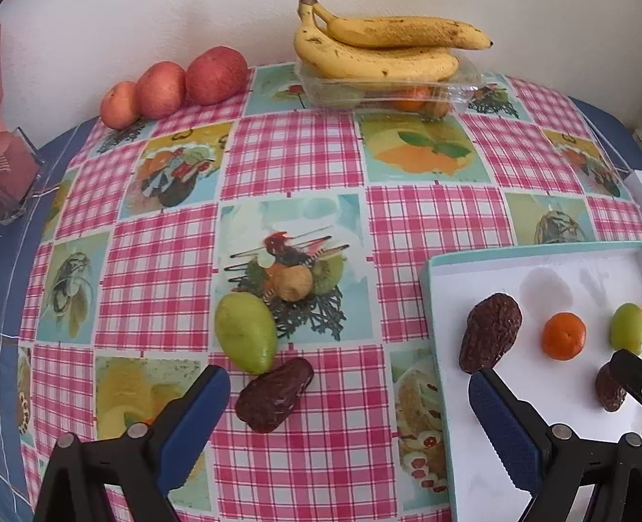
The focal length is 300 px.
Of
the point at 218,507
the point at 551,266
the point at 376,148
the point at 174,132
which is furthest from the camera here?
the point at 174,132

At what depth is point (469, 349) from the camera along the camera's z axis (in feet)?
0.54

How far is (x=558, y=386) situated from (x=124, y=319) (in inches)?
14.00

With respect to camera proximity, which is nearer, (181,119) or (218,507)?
(218,507)

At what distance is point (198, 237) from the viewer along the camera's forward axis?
0.23 metres

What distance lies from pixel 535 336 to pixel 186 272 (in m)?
0.28

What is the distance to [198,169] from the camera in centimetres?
26.4

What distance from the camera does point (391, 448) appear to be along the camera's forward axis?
159 millimetres

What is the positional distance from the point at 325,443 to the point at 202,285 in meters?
0.14

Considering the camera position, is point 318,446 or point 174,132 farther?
point 174,132

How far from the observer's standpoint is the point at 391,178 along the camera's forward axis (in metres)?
0.24

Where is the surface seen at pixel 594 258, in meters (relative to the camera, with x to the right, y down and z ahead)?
(0.260, -0.009, 0.193)

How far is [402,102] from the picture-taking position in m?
0.27

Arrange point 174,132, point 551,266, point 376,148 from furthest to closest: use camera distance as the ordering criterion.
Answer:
1. point 174,132
2. point 376,148
3. point 551,266

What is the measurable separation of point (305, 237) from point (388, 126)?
149 millimetres

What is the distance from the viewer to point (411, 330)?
0.19 meters

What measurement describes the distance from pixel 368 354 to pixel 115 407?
210 mm

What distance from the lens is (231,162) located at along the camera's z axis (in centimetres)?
26.2

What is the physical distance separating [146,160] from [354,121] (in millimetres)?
233

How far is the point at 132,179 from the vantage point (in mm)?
271

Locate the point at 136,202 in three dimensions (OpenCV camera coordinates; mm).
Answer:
(-188, -62, 257)

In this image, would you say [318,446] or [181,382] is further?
[181,382]

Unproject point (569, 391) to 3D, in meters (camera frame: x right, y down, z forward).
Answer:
(0.191, 0.099, 0.152)
